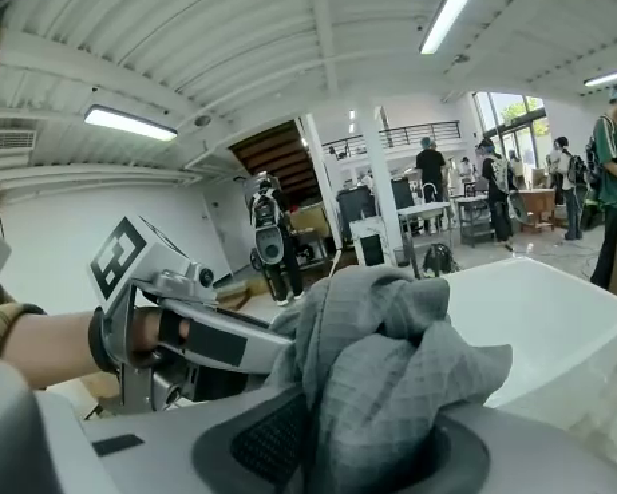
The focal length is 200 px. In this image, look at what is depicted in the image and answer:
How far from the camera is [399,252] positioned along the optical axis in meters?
2.815

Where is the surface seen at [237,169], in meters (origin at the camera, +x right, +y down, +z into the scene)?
(-1.652, -1.805, 4.645)

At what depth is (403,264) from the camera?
2.757 m

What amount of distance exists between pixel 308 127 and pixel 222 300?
128.00 inches

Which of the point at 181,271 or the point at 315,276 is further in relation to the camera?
the point at 315,276

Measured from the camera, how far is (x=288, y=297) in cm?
268.4

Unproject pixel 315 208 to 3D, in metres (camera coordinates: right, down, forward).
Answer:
(0.094, -0.600, 3.145)

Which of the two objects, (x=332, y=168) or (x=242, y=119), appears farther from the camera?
(x=332, y=168)

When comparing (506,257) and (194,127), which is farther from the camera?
(194,127)

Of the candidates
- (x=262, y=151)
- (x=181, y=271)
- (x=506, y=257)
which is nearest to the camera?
(x=181, y=271)

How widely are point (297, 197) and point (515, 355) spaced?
468.8 centimetres

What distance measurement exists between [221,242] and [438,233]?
4566mm

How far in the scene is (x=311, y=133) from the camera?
10.848 ft

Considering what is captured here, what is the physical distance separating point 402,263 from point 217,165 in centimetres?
396.1

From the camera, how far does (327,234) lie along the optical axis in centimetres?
324.2

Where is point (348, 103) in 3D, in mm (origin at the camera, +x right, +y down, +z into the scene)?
(504, -2122, 2699)

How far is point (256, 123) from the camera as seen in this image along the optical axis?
291.8 centimetres

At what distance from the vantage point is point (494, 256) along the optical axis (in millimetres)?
2003

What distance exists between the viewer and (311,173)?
14.385 feet

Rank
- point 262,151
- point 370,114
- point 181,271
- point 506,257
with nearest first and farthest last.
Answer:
1. point 181,271
2. point 506,257
3. point 370,114
4. point 262,151

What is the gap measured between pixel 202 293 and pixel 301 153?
4167mm

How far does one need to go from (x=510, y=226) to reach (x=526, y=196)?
84.4 cm

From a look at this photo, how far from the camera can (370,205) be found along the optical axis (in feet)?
10.576
